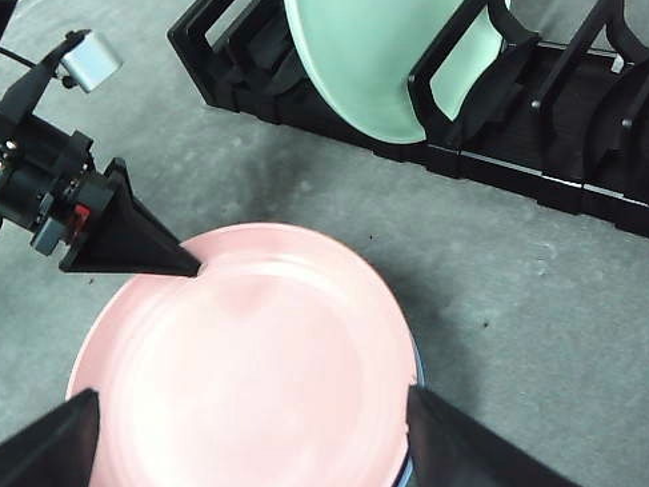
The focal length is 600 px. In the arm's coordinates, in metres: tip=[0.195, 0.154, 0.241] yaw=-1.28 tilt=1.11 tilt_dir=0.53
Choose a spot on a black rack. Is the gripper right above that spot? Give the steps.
Black rack: pixel (560, 130)
Where the gripper would land: below the image
Offset right in the image ≈ 0.118 m
Offset up in the image ≈ 0.236 m
Image right, in the arm's axes = (cos(yaw), sin(yaw)) = (cos(-1.28), sin(-1.28)) = (0.287, -0.958)
Image up, in the arm's axes = (-sin(yaw), cos(yaw)) = (0.958, 0.287)
Move = offset right × image right + offset up × image up = 0.118 × (0.287, -0.958) + 0.236 × (0.958, 0.287) = (0.260, -0.045) m
New position = tip + move = (0.195, 0.154) + (0.260, -0.045) = (0.455, 0.109) m
Distance to move = √(0.260² + (-0.045)²) = 0.264 m
Lined up (within 0.02 m)? 0.264 ≥ 0.02, so no
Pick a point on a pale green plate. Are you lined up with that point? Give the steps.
Pale green plate: pixel (400, 31)
Where the gripper would land: below the image
Offset right in the image ≈ 0.046 m
Offset up in the image ≈ 0.315 m
Image right, in the arm's axes = (cos(yaw), sin(yaw)) = (cos(-1.28), sin(-1.28)) = (0.287, -0.958)
Image up, in the arm's axes = (-sin(yaw), cos(yaw)) = (0.958, 0.287)
Move = offset right × image right + offset up × image up = 0.046 × (0.287, -0.958) + 0.315 × (0.958, 0.287) = (0.315, 0.046) m
New position = tip + move = (0.195, 0.154) + (0.315, 0.046) = (0.510, 0.200) m
Distance to move = √(0.315² + 0.046²) = 0.318 m
Lined up (within 0.02 m)? 0.318 ≥ 0.02, so no
